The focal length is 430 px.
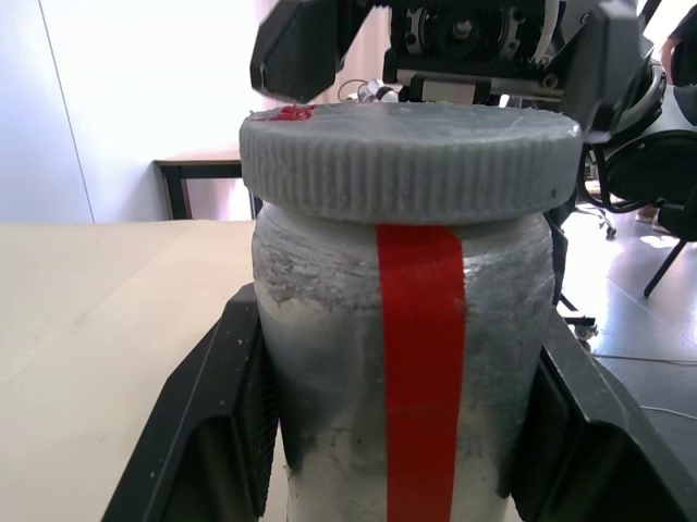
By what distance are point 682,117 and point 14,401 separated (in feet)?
1.63

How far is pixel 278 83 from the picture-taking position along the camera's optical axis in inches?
4.36

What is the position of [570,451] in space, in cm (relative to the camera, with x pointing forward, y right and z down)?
(5.8, 3.0, 2.6)

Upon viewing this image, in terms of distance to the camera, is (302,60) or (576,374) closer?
(576,374)

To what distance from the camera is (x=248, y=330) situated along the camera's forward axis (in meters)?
0.07

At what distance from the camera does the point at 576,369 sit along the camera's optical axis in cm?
6.3

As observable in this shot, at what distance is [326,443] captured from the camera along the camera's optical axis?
0.216ft

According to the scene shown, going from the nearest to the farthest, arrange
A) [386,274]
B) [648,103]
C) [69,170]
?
[386,274]
[648,103]
[69,170]

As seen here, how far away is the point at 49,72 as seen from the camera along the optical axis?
863 millimetres

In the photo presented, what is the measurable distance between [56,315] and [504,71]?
0.45 metres

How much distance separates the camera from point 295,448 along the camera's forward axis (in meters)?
0.07

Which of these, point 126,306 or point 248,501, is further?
point 126,306

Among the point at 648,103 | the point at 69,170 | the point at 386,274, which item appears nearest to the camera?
the point at 386,274

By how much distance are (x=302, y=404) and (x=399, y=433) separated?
0.01 metres

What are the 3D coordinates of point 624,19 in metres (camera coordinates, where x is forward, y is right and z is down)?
(0.101, 0.066, -0.058)

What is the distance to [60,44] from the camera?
884 millimetres

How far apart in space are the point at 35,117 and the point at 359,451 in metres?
1.04

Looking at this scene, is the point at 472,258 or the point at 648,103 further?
the point at 648,103

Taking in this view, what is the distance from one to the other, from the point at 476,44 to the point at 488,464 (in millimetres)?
138

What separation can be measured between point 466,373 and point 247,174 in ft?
0.14

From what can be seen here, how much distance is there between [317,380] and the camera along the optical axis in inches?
2.44

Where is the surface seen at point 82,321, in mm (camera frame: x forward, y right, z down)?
(408, -255, 57)

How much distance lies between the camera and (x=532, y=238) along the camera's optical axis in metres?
0.06
